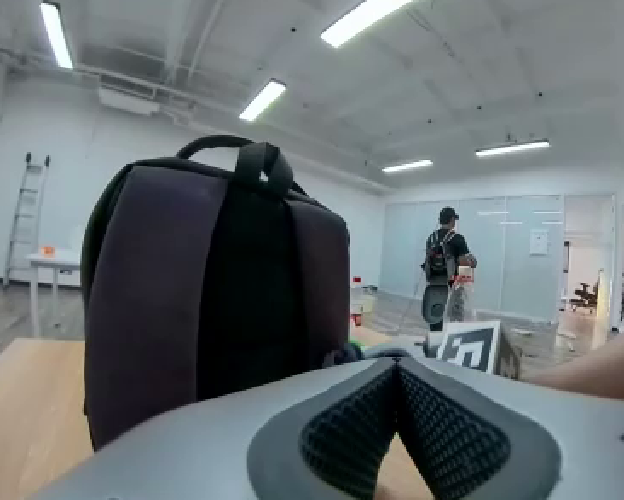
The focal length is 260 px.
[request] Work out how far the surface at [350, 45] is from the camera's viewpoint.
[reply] approx. 2.81 metres
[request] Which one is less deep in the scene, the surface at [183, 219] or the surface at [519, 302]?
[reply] the surface at [183, 219]
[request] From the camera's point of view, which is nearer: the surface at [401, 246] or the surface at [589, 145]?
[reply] the surface at [589, 145]
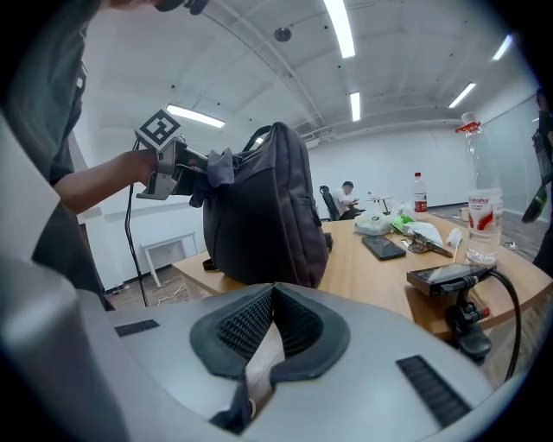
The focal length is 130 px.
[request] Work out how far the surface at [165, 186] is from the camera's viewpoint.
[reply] approx. 0.20 metres
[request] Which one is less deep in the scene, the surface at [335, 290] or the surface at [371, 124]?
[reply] the surface at [335, 290]
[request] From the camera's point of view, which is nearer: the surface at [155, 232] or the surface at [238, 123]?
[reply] the surface at [155, 232]
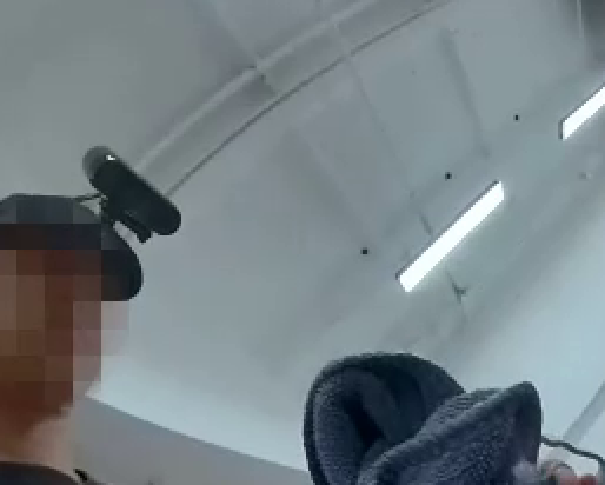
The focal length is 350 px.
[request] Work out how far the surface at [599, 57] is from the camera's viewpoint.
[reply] approx. 3.27 metres
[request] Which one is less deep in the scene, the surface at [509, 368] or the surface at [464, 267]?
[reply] the surface at [509, 368]
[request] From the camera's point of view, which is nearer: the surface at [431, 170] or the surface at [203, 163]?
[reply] the surface at [203, 163]
